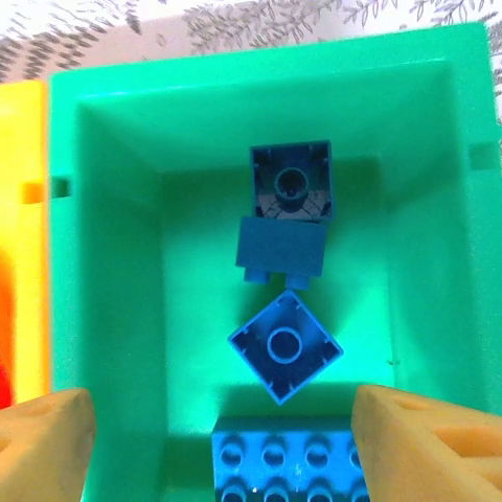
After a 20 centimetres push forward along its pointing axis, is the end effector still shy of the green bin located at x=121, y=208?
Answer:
No.
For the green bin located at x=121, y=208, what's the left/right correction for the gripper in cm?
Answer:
Left by 3 centimetres.
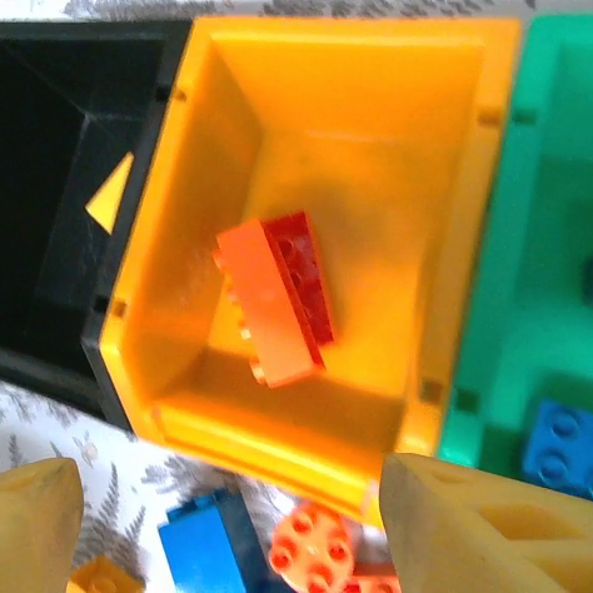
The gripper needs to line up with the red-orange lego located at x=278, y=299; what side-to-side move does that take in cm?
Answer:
Right by 2 centimetres.
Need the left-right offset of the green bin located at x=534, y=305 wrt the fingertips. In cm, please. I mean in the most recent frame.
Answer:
Right by 13 centimetres.
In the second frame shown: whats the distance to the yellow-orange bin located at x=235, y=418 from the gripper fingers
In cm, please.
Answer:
Roughly 12 centimetres.
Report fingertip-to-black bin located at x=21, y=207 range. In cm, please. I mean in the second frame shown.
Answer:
Roughly 23 centimetres.
